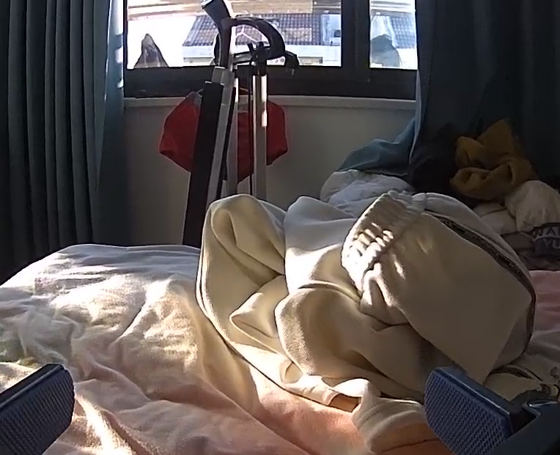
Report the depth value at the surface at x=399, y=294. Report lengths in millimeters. Around 426 mm.
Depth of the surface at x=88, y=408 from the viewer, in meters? Roughly 0.392 m.
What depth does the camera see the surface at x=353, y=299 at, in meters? 0.452 m or so.
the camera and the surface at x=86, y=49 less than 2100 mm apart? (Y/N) Y.
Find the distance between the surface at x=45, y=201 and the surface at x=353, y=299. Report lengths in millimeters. Straight line: 1508 mm.
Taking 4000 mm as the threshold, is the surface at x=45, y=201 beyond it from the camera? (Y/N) N.
